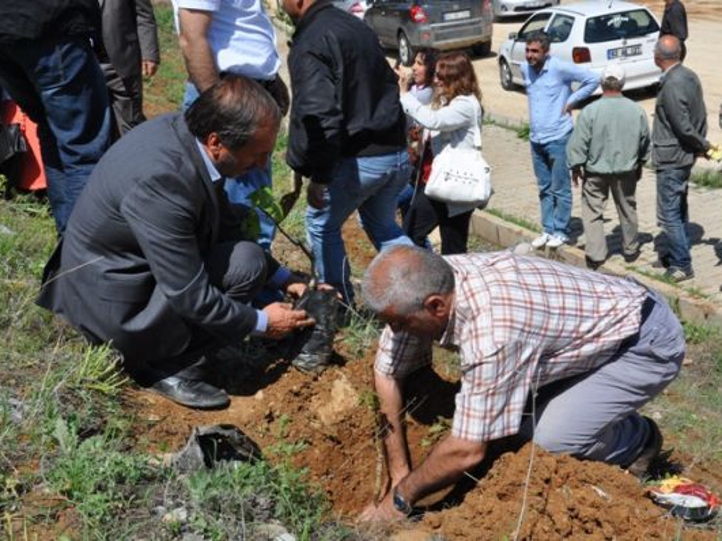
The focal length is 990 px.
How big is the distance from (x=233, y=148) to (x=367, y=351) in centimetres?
148

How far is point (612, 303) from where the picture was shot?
395 centimetres

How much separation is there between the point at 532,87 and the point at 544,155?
0.66 meters

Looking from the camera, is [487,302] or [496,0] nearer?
[487,302]

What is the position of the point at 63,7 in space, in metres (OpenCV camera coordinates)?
(-1.48, -1.30, 4.92)

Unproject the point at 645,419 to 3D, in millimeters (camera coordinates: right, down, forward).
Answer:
(1286, 674, 4503)

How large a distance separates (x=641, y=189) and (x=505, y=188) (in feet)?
4.89

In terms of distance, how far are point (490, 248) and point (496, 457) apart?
18.1 feet

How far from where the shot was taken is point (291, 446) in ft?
13.2

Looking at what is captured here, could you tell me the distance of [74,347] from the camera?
14.5 feet

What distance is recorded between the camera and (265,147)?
4019 mm

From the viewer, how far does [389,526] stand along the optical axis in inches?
153

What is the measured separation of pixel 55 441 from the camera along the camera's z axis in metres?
3.66

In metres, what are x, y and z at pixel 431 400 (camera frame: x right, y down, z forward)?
(0.33, 0.61, 4.64)

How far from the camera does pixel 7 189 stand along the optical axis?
6.91 m

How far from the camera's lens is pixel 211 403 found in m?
4.36

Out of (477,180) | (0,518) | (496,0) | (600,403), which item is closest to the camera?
(0,518)

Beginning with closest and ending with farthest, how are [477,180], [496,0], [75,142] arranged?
[75,142]
[477,180]
[496,0]

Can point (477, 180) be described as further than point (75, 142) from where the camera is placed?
Yes

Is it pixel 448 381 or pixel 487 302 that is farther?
pixel 448 381

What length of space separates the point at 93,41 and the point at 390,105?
2.03m

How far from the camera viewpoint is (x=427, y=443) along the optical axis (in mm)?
4575

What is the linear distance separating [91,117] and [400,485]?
8.43 feet
